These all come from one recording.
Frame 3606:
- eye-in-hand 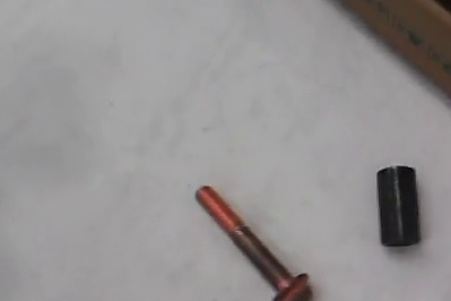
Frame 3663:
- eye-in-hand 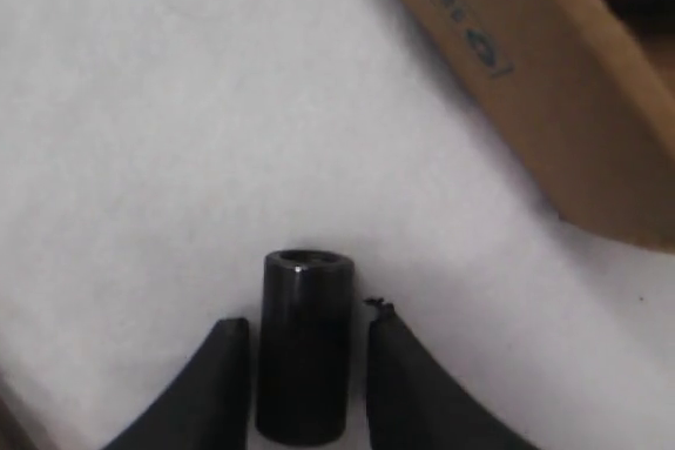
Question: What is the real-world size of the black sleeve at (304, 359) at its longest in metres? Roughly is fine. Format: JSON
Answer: {"value_m": 0.04}

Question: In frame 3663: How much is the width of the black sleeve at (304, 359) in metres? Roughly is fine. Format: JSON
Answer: {"value_m": 0.02}

